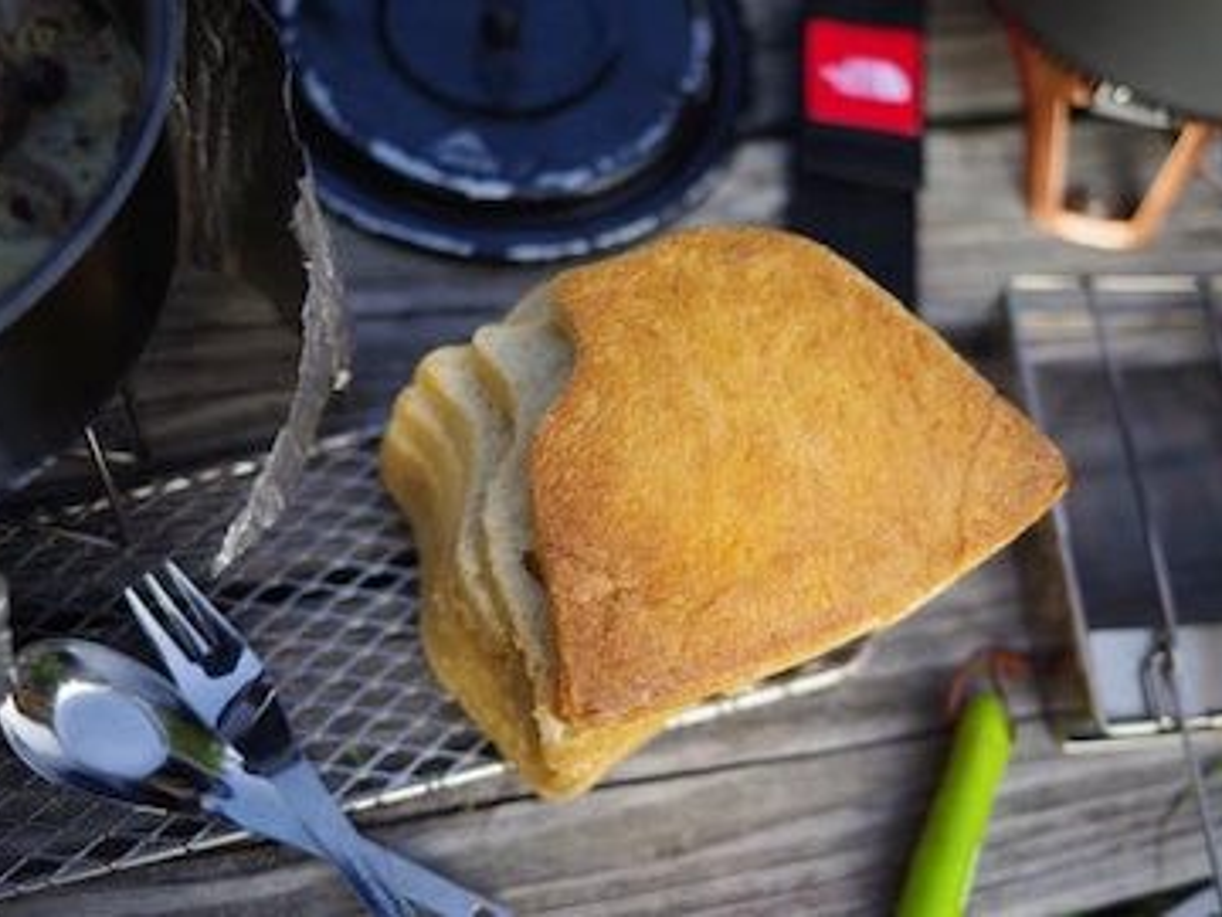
The distance from the camera to the golden brown bread loaf at pixel (687, 487) is 81.9cm.
The distance from the camera to pixel (612, 137) is 99.9cm.
Seen from the camera, pixel (1138, 15) lies at a depth of 92.3cm.
The distance separating the golden brown bread loaf at pixel (687, 487) and pixel (1138, 15) is roughly 23.7cm.
The depth of pixel (941, 405) is 85.2cm.
Pixel (507, 69) is at a depth of 100.3cm.
